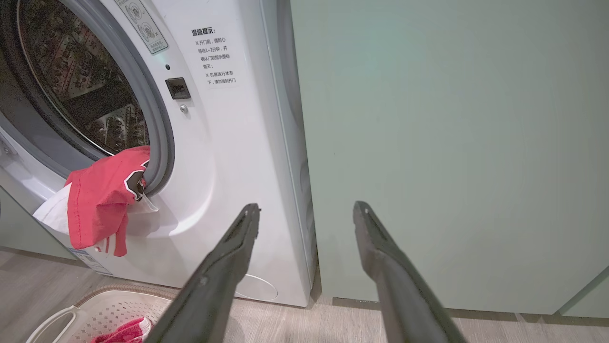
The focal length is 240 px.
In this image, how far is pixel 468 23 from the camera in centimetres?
16.9

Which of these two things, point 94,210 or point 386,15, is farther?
point 94,210

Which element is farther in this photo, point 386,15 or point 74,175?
point 74,175

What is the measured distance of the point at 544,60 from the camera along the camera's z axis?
0.17m

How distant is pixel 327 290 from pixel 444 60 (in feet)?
1.35

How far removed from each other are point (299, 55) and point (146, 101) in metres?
0.20

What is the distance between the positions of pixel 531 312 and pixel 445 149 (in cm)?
40.2

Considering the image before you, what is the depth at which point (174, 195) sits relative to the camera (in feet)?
1.23

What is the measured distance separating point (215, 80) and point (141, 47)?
0.308 ft

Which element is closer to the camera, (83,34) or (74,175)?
(74,175)

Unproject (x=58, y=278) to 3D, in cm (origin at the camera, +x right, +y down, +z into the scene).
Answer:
(-75.1, 32.3, 67.5)

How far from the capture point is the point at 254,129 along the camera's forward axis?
249 millimetres

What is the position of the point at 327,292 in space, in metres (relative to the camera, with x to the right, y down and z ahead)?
(0.047, 0.228, 0.443)

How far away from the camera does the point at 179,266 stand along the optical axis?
48.4 centimetres

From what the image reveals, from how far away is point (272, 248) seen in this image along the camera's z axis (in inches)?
14.98

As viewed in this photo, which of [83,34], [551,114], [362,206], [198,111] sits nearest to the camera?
[362,206]

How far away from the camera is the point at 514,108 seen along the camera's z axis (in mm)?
199

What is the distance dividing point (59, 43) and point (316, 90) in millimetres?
582

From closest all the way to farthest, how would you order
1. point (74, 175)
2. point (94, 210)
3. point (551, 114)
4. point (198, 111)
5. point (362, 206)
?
point (362, 206), point (551, 114), point (198, 111), point (94, 210), point (74, 175)

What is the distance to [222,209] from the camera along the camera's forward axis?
0.34 m

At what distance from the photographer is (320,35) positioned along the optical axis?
19.0 centimetres

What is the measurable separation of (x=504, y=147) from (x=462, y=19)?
5.11 inches

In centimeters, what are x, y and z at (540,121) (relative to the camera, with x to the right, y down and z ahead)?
(21.6, -4.7, 20.2)
